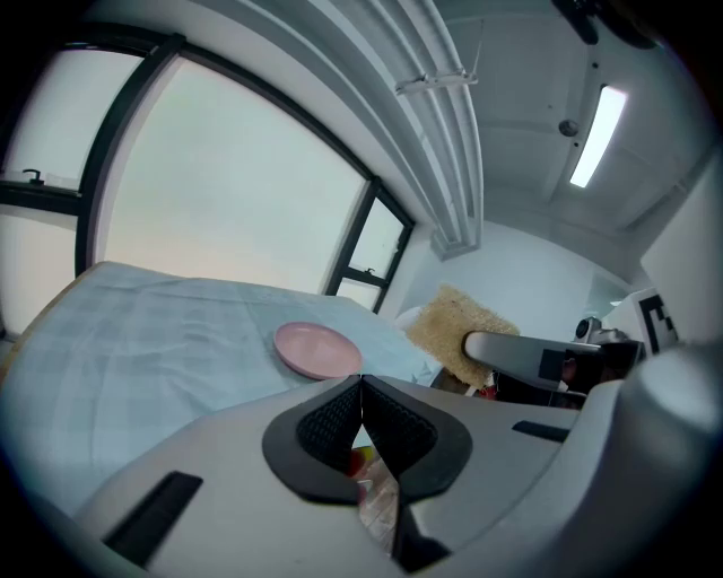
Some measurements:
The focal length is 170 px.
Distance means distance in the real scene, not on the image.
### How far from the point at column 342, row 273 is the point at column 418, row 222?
The Euclidean distance from the point at column 418, row 222 to the point at column 342, row 273 measures 131.1 centimeters.

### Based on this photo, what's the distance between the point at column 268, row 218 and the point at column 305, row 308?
The straight-line distance between the point at column 268, row 218 and the point at column 305, row 308 is 66.8 centimeters.

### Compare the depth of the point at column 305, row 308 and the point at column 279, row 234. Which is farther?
Ranking the point at column 305, row 308 and the point at column 279, row 234 by depth, the farther comes out as the point at column 279, row 234.

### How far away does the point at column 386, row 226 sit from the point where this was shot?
As far as I can tell, the point at column 386, row 226 is 180.5 centimeters from the camera.

